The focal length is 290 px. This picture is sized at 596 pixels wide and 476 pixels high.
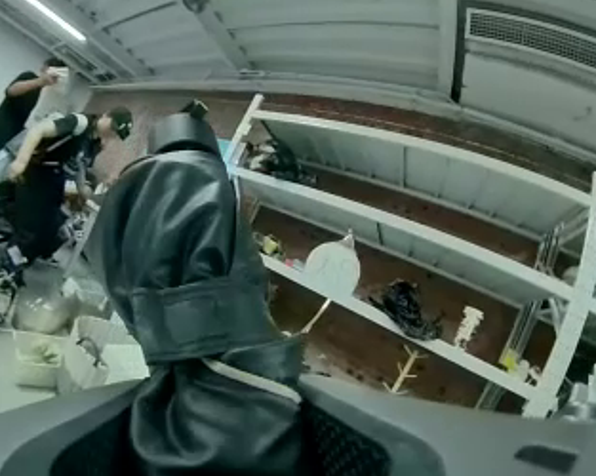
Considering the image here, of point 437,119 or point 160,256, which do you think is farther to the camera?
point 437,119

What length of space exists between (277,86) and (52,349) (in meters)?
2.729

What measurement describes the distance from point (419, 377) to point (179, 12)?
370.3cm

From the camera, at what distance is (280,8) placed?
6.645 ft

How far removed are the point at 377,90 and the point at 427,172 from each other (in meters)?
0.905

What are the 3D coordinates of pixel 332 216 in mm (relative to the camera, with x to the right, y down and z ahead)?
(206, -130, 1763)

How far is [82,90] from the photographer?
12.684ft

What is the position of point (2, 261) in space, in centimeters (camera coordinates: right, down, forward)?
(-138.7, 12.0, 91.3)

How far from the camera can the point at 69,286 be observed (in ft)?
4.977

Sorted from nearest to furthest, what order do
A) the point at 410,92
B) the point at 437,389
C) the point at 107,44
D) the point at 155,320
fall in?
1. the point at 155,320
2. the point at 437,389
3. the point at 410,92
4. the point at 107,44

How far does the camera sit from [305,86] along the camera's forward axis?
7.975 ft

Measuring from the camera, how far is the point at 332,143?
182.5 centimetres

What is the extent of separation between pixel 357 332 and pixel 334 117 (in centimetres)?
169.5

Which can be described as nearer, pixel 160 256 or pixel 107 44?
pixel 160 256

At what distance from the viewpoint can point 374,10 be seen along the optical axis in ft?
5.872

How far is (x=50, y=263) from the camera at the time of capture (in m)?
1.942

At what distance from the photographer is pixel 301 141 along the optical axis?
1.979m

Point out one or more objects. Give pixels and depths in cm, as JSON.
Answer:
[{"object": "black folded cloth", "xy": [200, 383], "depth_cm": 9.1}]
